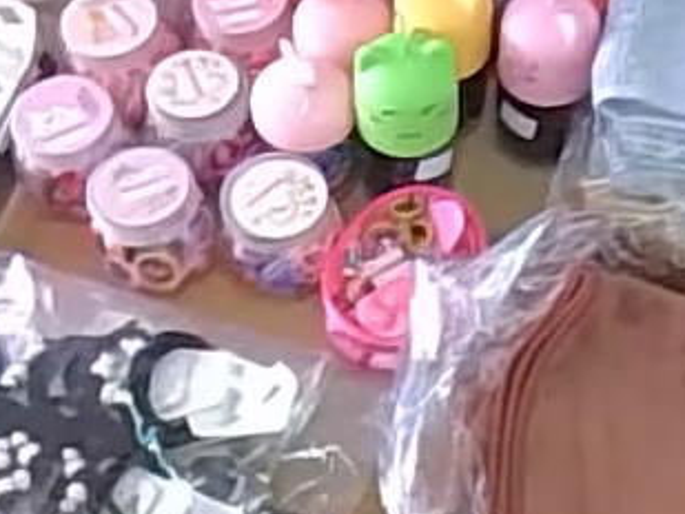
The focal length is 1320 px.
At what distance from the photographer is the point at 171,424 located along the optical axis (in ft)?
1.99

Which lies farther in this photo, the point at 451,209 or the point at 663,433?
the point at 451,209

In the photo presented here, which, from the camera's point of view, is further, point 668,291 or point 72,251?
point 72,251

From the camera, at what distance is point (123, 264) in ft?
2.23

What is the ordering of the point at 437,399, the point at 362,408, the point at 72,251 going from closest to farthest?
the point at 437,399 → the point at 362,408 → the point at 72,251

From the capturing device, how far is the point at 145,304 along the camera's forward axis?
26.19 inches

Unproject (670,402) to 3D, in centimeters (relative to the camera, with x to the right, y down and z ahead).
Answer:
(15.4, 6.8, 61.0)

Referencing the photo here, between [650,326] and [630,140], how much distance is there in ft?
0.30

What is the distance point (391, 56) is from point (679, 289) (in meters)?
0.18

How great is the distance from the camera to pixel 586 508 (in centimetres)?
58.3

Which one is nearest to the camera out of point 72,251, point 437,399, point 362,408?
point 437,399

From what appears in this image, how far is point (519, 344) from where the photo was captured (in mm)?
601

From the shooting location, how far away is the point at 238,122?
70.4 centimetres

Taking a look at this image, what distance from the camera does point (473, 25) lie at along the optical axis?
2.181 feet

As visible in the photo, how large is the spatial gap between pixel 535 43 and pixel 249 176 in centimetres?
15.8

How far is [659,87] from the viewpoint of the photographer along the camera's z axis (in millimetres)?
622

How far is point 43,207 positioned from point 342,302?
0.624ft

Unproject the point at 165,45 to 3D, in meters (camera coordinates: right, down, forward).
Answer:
(-0.098, -0.118, 0.744)

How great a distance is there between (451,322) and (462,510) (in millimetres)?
84

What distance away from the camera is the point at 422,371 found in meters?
0.58

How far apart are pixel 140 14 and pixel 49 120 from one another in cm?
8.2

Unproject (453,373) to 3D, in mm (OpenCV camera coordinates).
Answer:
(49, 52, 585)
